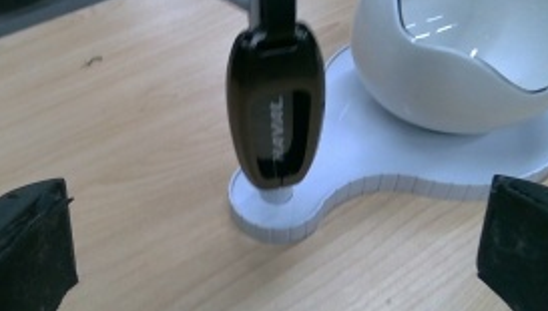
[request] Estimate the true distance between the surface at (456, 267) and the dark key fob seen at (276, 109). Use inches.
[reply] 5.6
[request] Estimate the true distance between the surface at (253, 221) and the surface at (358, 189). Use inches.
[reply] 2.9
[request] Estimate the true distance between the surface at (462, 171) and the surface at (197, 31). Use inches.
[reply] 10.4
